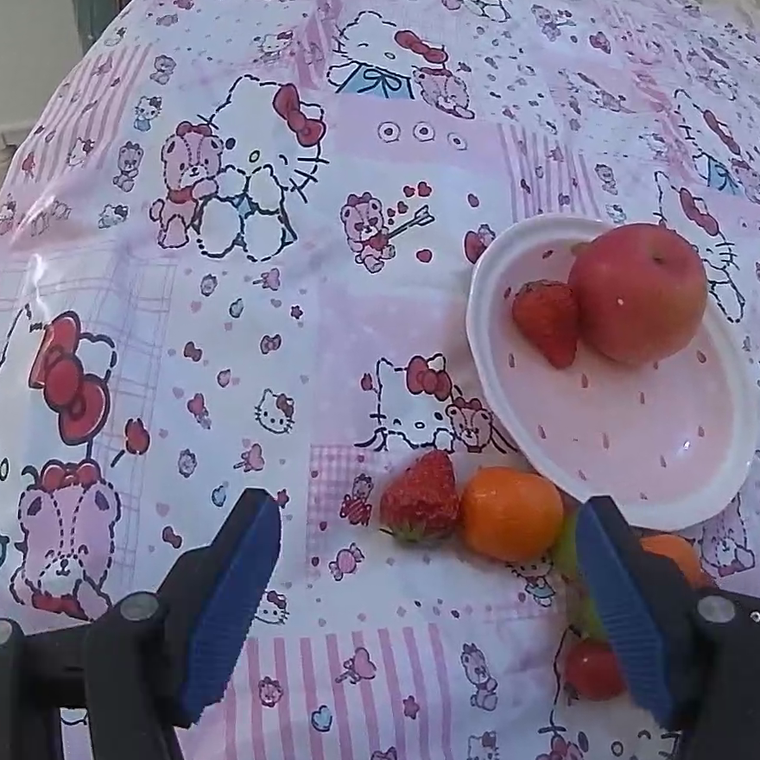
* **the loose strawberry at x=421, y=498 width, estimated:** 0.033m
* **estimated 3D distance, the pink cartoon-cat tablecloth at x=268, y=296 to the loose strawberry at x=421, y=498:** 0.114m
